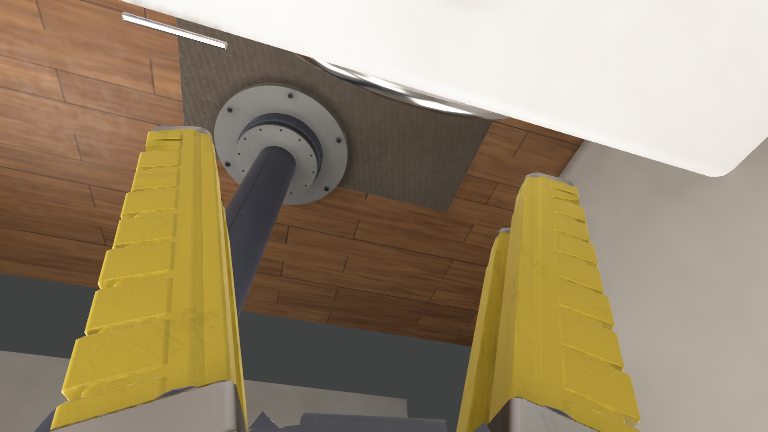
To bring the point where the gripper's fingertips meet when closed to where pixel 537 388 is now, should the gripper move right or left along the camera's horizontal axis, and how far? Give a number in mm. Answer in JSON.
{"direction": "right", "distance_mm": 36}

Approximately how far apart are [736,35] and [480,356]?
0.591 m

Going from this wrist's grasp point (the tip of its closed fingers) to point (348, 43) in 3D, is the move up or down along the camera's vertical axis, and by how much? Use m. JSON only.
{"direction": "up", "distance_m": 0.208}

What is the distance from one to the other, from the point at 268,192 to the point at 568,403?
3.542 feet

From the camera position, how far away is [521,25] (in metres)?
0.413

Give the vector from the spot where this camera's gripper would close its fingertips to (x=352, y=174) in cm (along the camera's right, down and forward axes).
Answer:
(-13.5, -17.7, 136.1)

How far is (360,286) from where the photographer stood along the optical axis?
1.982 meters

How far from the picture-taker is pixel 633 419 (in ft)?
0.204

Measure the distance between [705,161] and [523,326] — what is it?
0.672 metres

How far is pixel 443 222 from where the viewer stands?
1695 mm

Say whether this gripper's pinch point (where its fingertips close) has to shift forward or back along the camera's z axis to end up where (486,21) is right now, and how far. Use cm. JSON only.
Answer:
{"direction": "forward", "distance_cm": 26.4}

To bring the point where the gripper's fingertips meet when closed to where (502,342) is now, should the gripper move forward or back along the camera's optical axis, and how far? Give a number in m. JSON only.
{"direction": "back", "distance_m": 0.065}

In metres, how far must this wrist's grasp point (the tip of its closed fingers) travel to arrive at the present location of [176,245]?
0.082

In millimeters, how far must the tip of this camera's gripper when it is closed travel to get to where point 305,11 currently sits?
357

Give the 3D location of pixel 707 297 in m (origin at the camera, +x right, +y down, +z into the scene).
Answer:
(0.842, 0.212, 0.874)

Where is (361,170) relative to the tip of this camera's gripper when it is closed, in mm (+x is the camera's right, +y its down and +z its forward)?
(-94, -193, 1349)

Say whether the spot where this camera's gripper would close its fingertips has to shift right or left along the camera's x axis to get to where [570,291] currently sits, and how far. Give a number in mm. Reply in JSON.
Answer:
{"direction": "right", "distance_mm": 53}

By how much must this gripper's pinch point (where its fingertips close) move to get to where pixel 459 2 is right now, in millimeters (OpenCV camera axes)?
(95, -243, 251)

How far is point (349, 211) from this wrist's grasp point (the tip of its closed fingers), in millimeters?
1506

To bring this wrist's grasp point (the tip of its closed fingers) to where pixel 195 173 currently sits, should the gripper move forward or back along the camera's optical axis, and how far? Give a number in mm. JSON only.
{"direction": "back", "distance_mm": 45}
